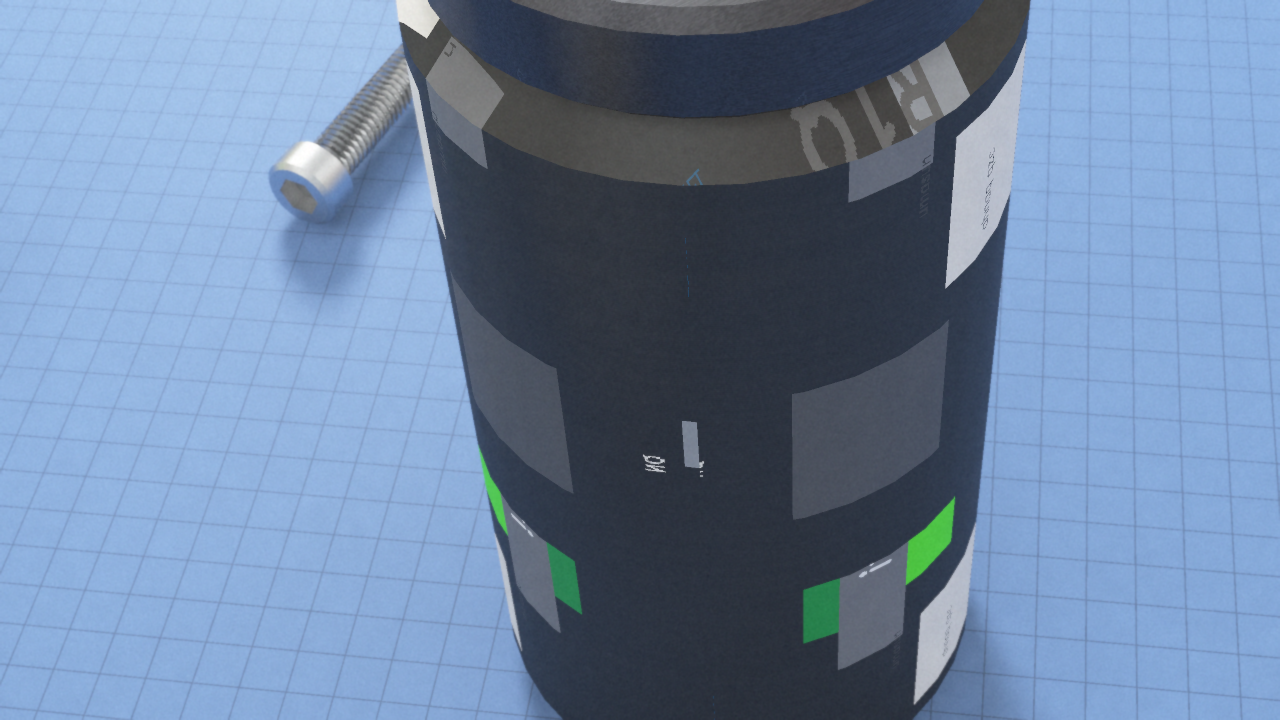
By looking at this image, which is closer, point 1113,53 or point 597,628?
point 597,628

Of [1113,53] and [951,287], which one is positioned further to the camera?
[1113,53]

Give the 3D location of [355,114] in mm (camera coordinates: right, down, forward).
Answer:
(-57, -49, 411)

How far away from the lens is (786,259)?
0.746 feet

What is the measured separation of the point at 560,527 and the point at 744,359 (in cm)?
5.0

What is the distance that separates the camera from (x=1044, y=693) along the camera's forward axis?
1.071 feet

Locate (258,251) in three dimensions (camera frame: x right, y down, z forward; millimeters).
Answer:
(-75, -21, 403)

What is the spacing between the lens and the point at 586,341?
0.242m

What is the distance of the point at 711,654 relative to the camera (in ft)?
0.936

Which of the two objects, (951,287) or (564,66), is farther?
(951,287)

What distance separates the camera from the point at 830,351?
241 mm

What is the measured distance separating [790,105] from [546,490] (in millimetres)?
78

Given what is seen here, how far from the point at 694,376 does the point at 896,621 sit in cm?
6.9

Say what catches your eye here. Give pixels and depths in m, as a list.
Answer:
- bolt [341, 146]: 0.405 m

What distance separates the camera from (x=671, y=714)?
29.9 centimetres

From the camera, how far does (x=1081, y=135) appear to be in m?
0.411

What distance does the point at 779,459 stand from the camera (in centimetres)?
25.3

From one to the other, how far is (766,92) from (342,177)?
0.201 m
